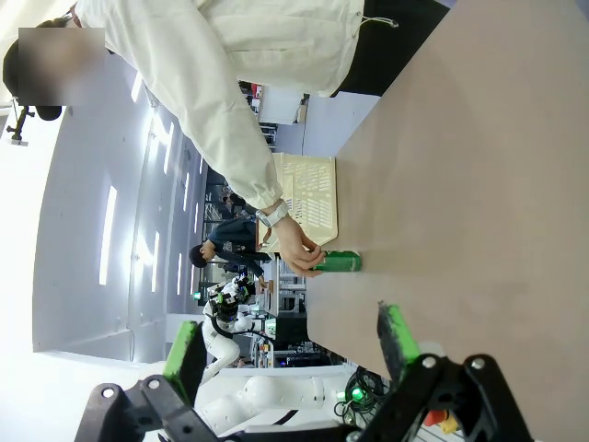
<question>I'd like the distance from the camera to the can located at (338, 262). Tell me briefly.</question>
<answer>About 76.0 cm.</answer>
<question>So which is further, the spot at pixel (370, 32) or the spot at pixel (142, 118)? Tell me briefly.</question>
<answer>The spot at pixel (142, 118).</answer>
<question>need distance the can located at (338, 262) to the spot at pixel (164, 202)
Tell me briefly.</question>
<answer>422.9 cm</answer>
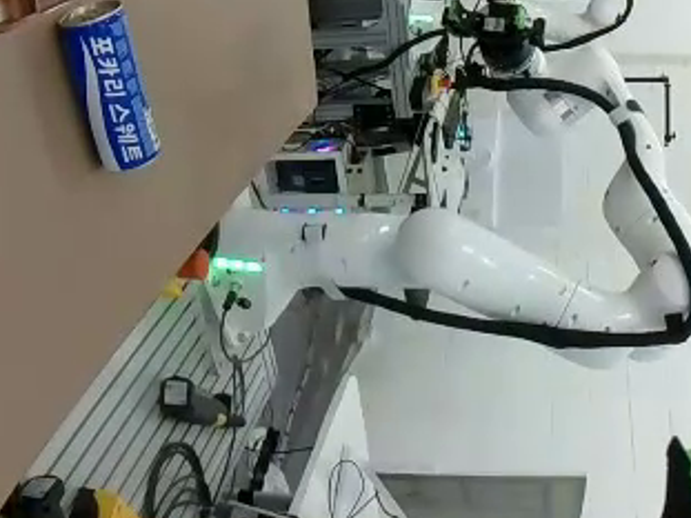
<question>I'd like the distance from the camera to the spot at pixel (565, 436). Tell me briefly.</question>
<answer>About 390.3 cm.</answer>
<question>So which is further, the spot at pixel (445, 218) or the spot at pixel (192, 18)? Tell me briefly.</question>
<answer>The spot at pixel (445, 218).</answer>
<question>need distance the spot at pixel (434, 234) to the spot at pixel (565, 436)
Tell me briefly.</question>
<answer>315.0 cm</answer>
